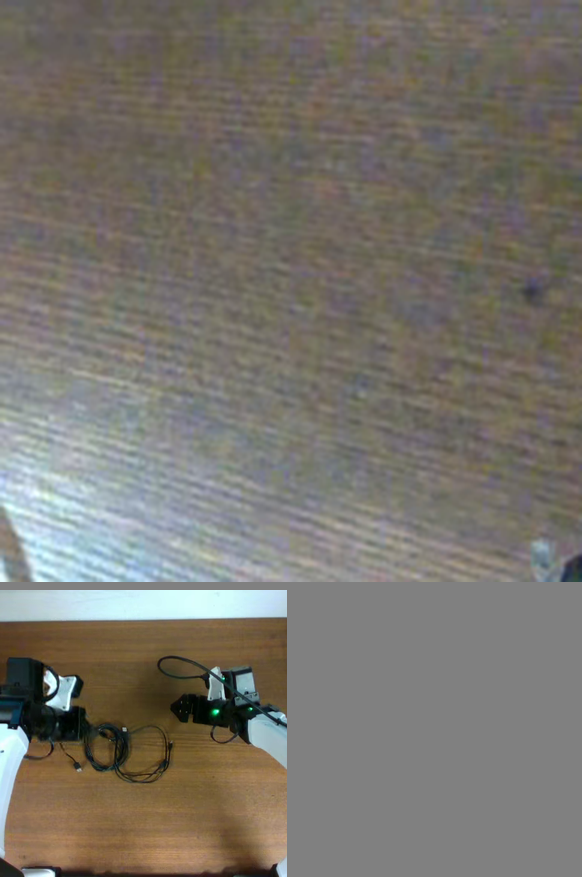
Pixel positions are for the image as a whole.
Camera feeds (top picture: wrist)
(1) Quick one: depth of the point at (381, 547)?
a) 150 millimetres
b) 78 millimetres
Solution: a
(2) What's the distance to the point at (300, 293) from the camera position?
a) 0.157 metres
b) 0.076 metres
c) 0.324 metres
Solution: a
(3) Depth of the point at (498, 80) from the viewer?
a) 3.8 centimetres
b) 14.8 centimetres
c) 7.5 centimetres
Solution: b
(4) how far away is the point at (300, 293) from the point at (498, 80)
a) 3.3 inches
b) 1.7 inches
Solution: b
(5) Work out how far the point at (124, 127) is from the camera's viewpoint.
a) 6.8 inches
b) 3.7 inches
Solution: a
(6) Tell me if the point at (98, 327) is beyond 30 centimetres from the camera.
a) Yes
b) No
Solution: b
